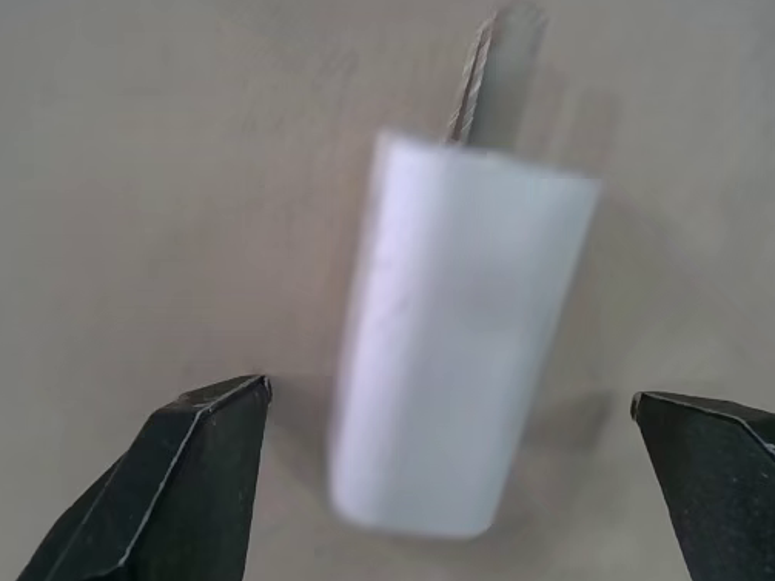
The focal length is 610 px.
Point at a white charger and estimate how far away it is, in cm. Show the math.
Pixel: (459, 336)
Edges: (359, 250), (567, 287)
Size in the image = √((567 - 359)² + (287 - 250)²) = 211 px
Physical size ≈ 3.3 cm
Depth = focal length × physical size / size in the image = 610 × 3.3 / 211 = 9.5 cm
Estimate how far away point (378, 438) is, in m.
0.095
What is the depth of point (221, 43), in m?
0.087
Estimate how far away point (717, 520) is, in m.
0.080
